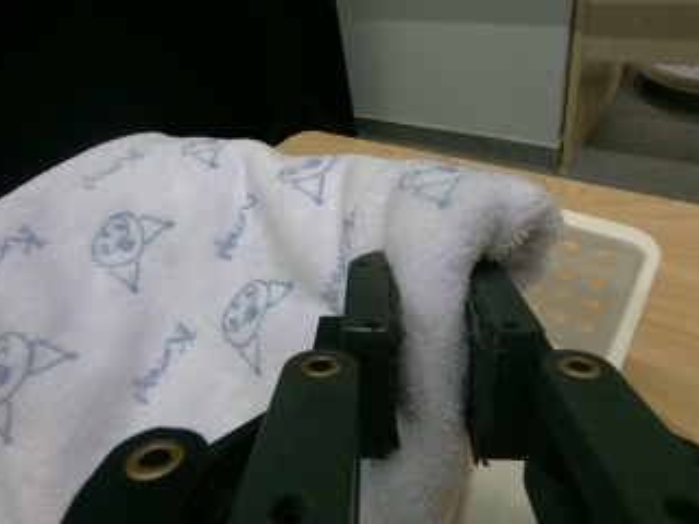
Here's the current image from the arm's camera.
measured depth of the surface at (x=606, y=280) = 8 inches.
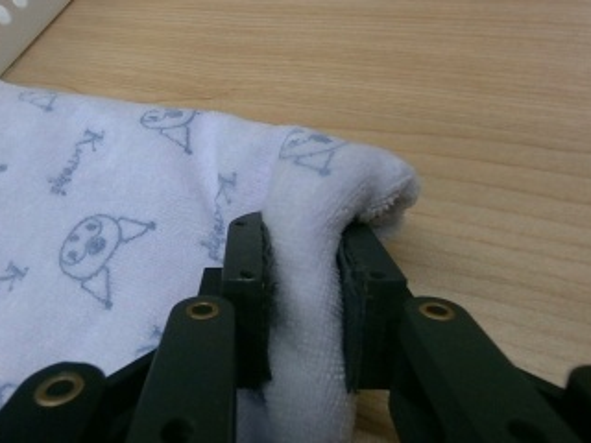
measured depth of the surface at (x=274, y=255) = 3 inches.
